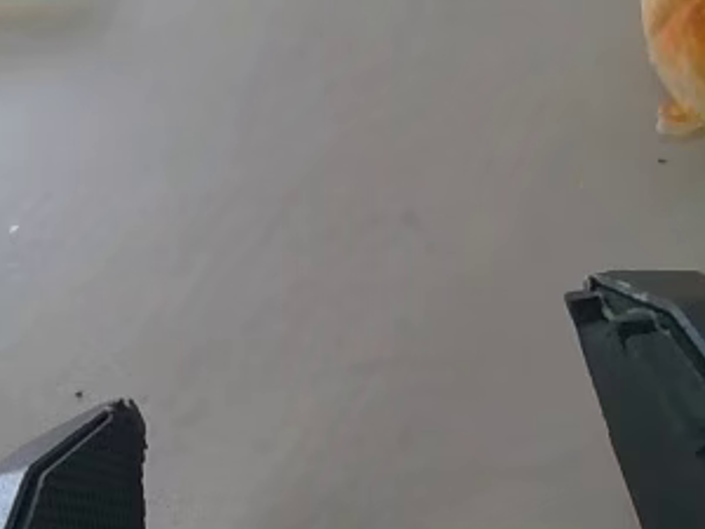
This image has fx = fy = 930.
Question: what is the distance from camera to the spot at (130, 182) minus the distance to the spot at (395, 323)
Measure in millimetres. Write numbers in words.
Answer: fifty-one millimetres

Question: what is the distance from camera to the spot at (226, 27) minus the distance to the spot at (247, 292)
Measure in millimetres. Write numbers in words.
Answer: sixty-six millimetres

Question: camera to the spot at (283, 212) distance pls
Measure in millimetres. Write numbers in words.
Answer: one hundred ninety-five millimetres

